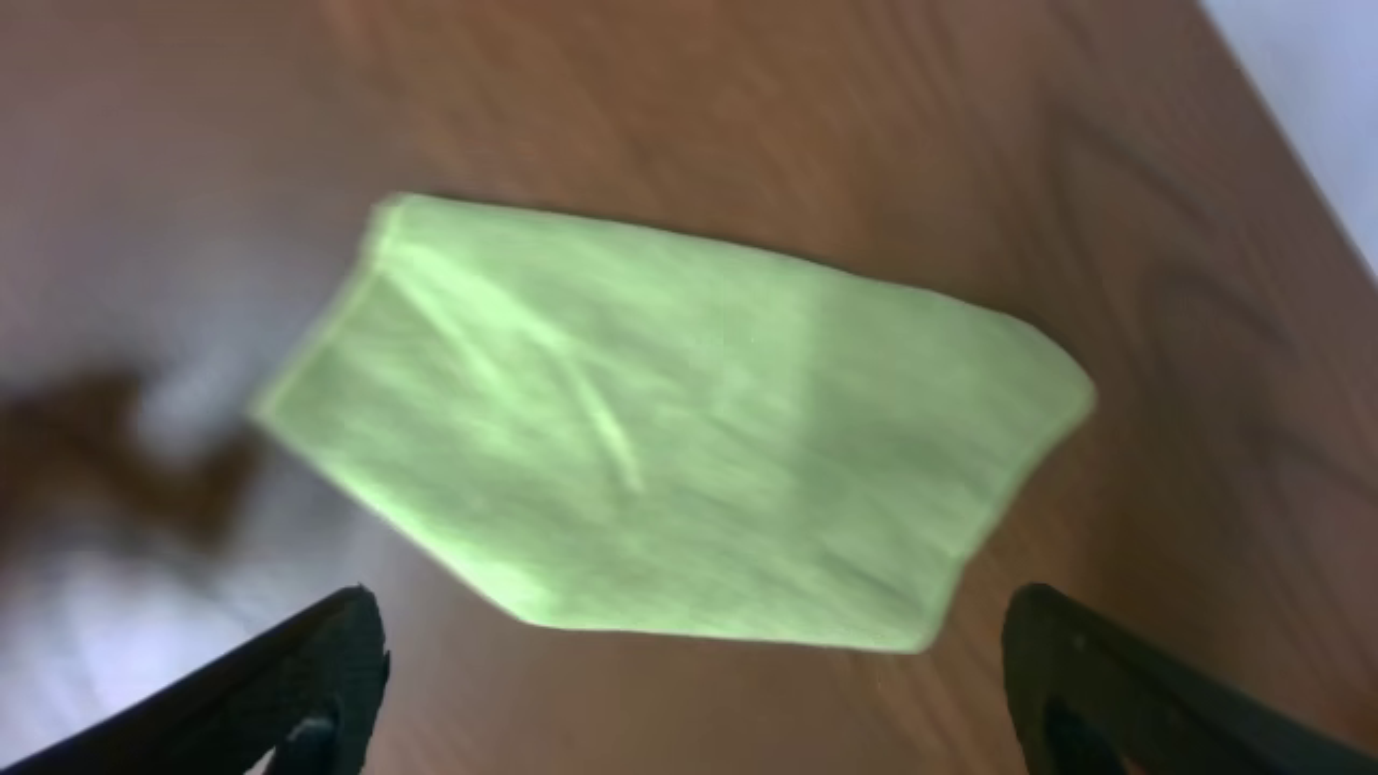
length the cloth at (670, 461) please
(in cm) Number only.
33.6

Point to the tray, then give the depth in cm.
not in this picture

